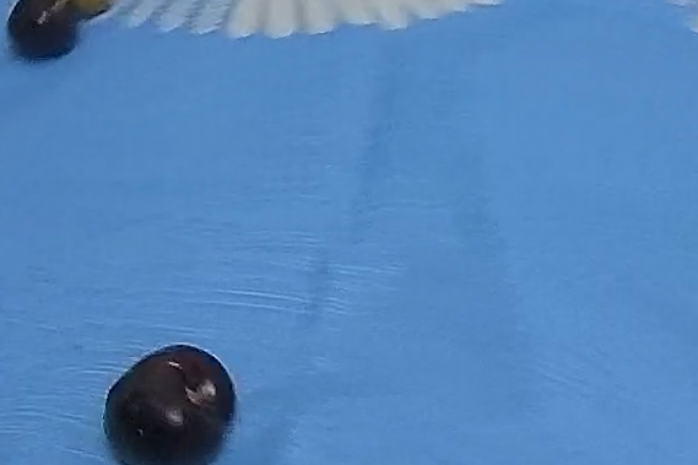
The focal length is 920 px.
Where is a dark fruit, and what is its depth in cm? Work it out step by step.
Location: (169, 410)
Opposite edges: (104, 411), (233, 411)
Apparent span = 233 - 104 = 129 px
Real span ≈ 2.7 cm
Distance = focal length * real span / apparent span = 920 * 2.7 / 129 = 19.3 cm
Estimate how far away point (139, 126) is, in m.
0.276
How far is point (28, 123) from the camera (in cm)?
27.4
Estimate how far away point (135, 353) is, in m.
0.210
